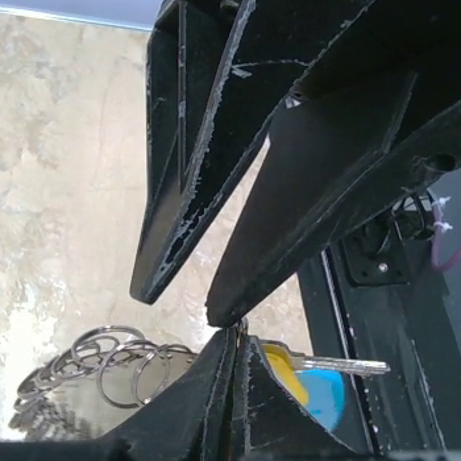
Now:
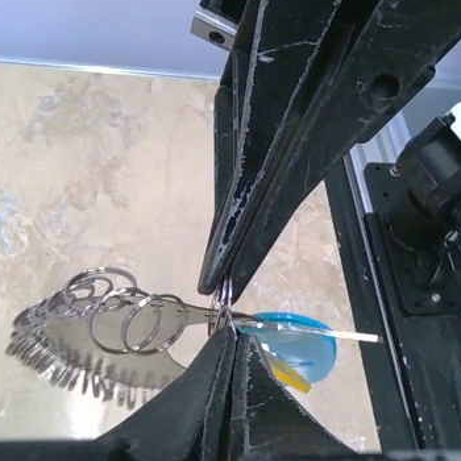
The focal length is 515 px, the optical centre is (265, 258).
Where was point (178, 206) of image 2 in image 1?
[113, 167]
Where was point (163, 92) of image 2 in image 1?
[97, 42]
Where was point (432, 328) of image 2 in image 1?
[379, 298]
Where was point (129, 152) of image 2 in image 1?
[58, 106]
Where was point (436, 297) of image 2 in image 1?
[383, 266]
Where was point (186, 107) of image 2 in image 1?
[122, 59]
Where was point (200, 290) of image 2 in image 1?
moved
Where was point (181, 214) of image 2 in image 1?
[116, 176]
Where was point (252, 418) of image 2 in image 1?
on the gripper
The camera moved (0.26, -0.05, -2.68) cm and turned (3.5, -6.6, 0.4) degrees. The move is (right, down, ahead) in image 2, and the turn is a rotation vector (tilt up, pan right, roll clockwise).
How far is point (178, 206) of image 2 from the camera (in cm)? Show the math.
In image 1: (113, 167)
Lens distortion: small
With the camera's turn undone = (113, 167) rotated by (-3.5, 6.6, -0.4) degrees = (176, 202)
Parallax in y = 202 − 206 = -4 px, too small to triangulate
Depth ≈ 54.3 cm
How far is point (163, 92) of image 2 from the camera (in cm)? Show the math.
In image 1: (97, 42)
Lens distortion: small
With the camera's turn undone = (97, 42) rotated by (-3.5, 6.6, -0.4) degrees = (162, 85)
Parallax in y = 85 − 92 = -7 px, too small to triangulate
Depth ≈ 62.9 cm
